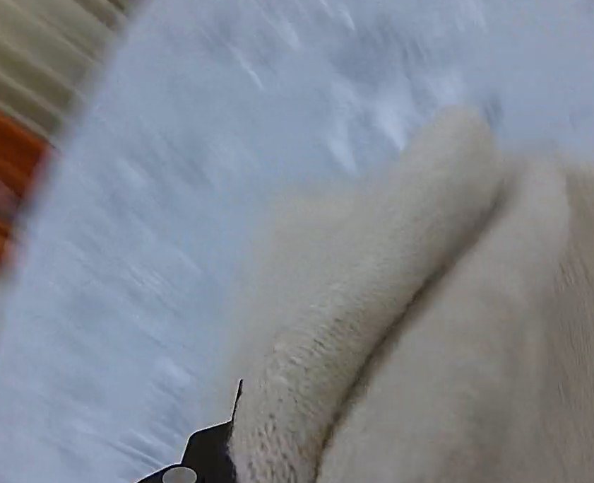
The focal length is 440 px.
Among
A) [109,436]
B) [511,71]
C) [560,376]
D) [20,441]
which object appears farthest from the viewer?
[20,441]

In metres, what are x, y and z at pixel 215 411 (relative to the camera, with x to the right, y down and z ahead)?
(-0.055, 0.113, 0.272)

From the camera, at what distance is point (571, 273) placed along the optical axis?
169 mm

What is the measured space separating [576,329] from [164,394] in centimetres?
27.7

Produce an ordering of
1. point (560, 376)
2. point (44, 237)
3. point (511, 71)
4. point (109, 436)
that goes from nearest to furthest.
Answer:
point (560, 376), point (511, 71), point (109, 436), point (44, 237)

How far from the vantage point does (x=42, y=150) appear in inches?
50.05

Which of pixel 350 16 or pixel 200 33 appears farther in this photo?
pixel 200 33

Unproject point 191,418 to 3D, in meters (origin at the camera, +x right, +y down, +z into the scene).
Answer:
(-0.074, 0.122, 0.281)

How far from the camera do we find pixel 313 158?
33.3 centimetres

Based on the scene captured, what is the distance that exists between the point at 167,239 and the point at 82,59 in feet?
4.91

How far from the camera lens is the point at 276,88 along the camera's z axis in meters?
0.41

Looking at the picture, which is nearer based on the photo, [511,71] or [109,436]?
[511,71]

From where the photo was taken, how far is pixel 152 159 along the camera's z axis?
1.562 feet

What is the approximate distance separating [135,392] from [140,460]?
0.06 metres

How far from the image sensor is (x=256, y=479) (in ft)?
0.24

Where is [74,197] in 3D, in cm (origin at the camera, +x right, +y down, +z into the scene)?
(-31.8, -6.9, 56.9)

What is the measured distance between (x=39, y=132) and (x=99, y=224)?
109.8 centimetres

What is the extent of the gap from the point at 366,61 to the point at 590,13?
0.20 m

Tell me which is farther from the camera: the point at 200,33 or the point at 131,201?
the point at 200,33

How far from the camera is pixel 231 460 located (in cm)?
7.7

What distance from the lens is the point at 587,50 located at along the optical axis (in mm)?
241

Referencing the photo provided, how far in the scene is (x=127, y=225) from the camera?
0.44m

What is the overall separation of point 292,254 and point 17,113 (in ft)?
4.58
